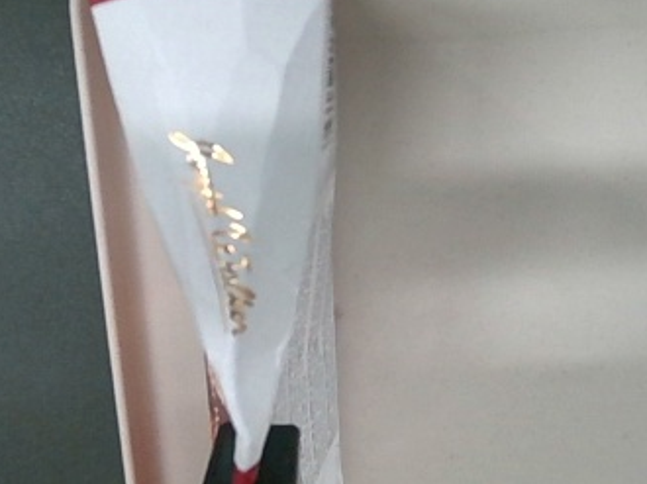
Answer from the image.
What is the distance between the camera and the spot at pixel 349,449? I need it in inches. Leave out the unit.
9.6
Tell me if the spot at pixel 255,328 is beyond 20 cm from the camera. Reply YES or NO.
NO.
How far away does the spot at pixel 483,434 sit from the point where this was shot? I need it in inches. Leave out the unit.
9.7
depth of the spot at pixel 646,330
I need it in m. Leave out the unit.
0.243
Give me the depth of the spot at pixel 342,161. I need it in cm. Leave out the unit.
23.2
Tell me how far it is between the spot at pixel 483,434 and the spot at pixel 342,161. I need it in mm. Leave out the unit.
98
